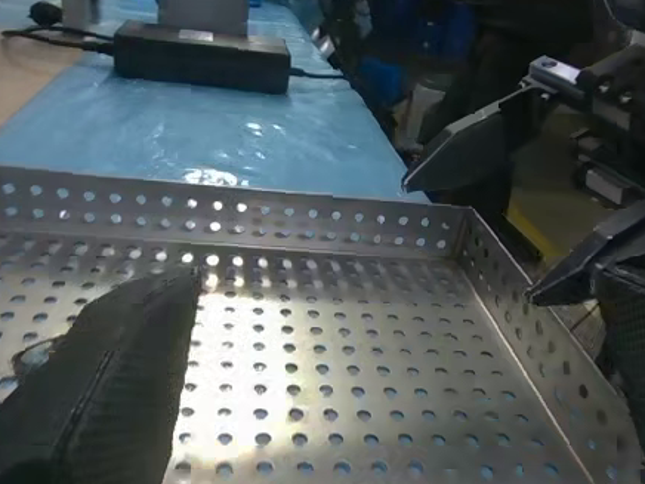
the spot at [49, 240] distance to camera: 13.5 inches
the spot at [627, 355] observed depth: 3.5 inches
3D dist the spot at [49, 240] to the spot at [68, 89]: 13.0 inches
